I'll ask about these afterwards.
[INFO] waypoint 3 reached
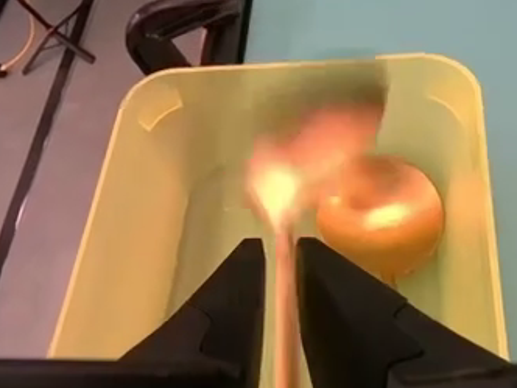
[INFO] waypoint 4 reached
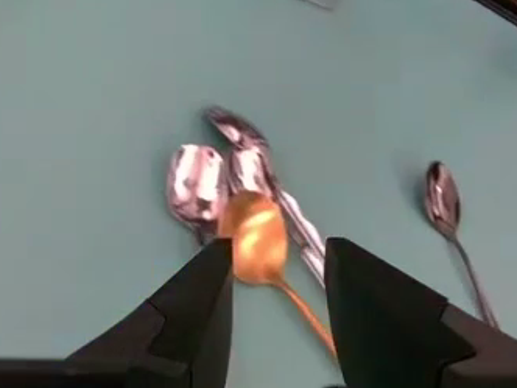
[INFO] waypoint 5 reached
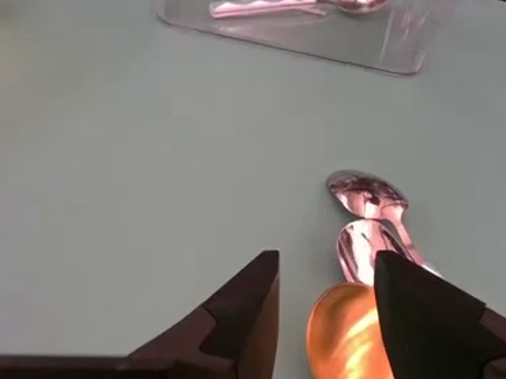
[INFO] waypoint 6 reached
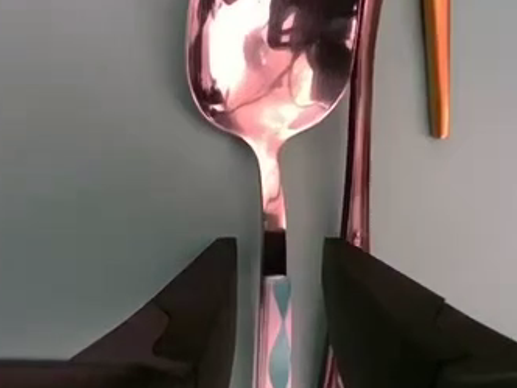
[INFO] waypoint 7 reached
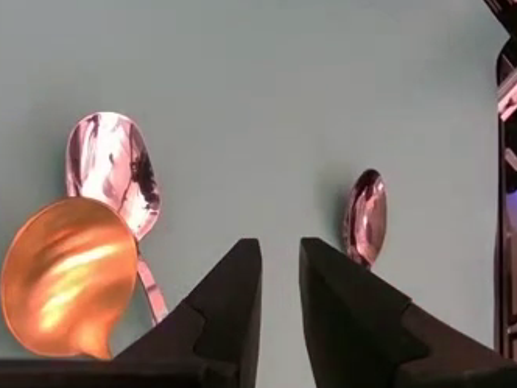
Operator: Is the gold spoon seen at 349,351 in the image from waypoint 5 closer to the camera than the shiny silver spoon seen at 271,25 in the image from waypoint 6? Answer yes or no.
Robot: No
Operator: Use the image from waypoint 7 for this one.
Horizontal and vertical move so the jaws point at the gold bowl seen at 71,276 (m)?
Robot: Left: 0.058 m; down: 0.026 m
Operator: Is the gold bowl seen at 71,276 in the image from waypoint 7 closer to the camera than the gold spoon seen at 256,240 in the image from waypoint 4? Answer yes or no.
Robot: Yes
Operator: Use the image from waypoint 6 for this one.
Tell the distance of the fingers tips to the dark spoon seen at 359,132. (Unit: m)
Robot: 0.032 m
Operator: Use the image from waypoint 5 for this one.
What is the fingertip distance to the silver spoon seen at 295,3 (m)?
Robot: 0.317 m
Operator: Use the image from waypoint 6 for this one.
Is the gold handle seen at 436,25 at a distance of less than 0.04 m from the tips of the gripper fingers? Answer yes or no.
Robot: No
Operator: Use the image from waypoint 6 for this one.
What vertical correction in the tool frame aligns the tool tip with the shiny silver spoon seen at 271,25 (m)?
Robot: Up: 0.049 m
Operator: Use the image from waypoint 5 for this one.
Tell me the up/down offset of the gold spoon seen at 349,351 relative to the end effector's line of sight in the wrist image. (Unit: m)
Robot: Down: 0.054 m
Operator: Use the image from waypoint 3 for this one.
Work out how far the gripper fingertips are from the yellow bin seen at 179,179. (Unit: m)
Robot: 0.122 m
